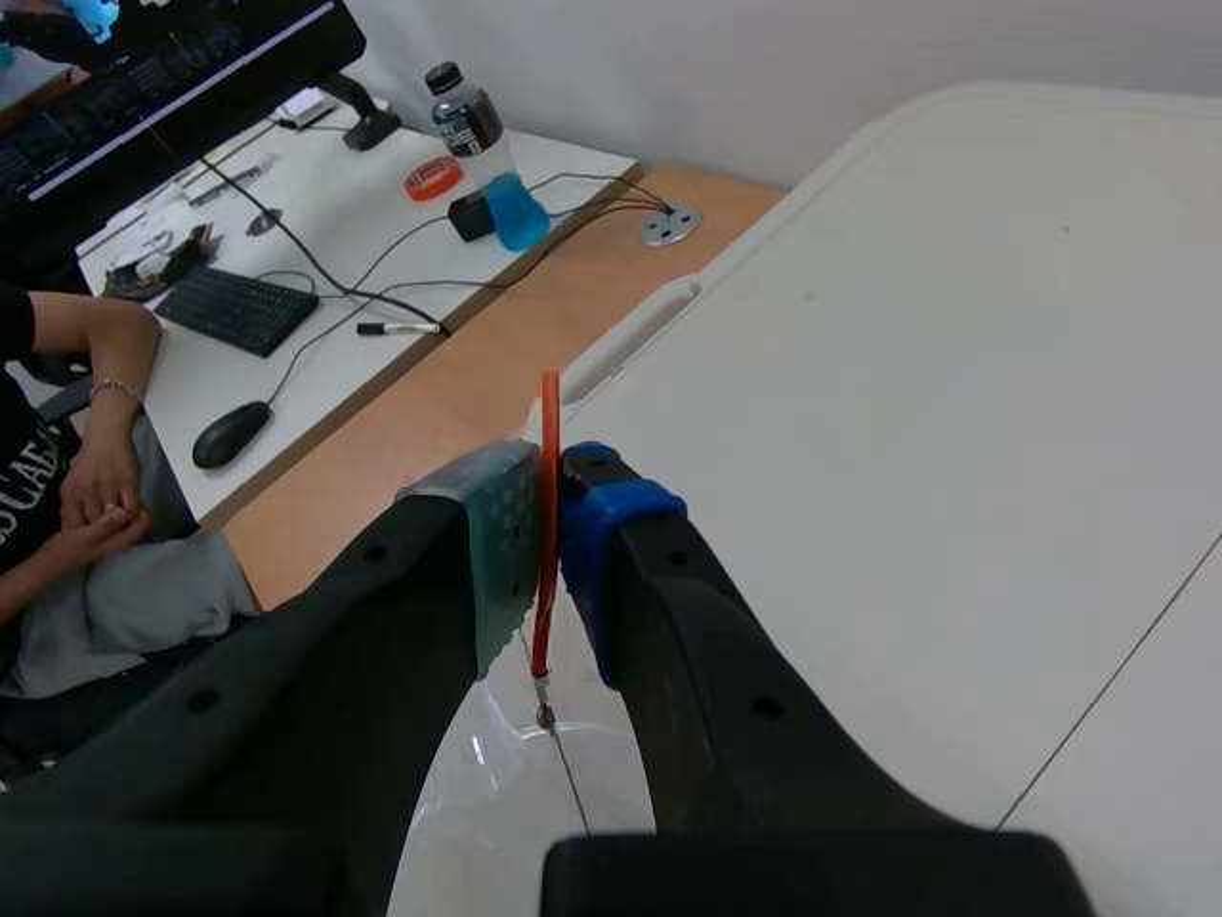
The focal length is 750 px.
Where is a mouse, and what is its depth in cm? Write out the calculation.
Position in the image: (228, 434)
Edge pixels: (197, 467), (262, 402)
Apparent size = sqrt((262 - 197)^2 + (467 - 402)^2) = 92 px
Physical size ≈ 10.4 cm
Depth = focal length * physical size / apparent size = 750 * 10.4 / 92 = 84.8 cm
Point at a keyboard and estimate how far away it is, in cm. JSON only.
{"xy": [228, 312], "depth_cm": 110.2}
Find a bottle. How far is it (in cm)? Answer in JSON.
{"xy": [470, 128], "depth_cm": 82.7}
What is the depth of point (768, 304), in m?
0.391
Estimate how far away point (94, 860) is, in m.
0.043
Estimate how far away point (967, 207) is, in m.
0.385
